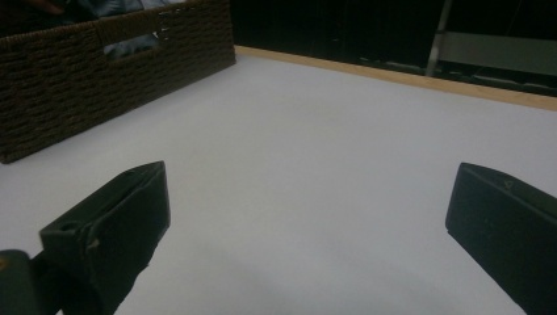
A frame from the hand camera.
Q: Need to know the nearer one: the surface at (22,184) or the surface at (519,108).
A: the surface at (22,184)
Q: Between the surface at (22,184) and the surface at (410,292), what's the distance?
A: approximately 37 centimeters
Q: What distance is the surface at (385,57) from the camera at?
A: approximately 207 centimeters
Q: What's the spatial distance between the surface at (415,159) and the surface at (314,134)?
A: approximately 11 centimeters
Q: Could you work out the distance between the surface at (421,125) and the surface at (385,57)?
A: approximately 197 centimeters
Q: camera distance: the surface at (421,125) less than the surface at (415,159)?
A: nope
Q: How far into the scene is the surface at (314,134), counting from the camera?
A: approximately 33 centimeters
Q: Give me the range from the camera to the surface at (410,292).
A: approximately 18 centimeters
